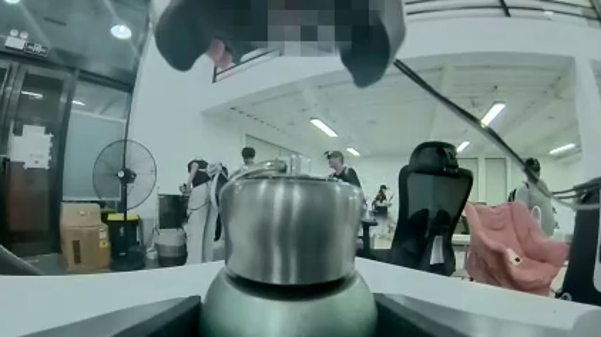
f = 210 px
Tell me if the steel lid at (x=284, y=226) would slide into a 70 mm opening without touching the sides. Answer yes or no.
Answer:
yes
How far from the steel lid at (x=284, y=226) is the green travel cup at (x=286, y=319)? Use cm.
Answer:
roughly 3.1 cm
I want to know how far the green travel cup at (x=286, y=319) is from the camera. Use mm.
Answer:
roughly 66 mm
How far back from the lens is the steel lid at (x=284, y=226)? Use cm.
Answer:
roughly 6.9 cm
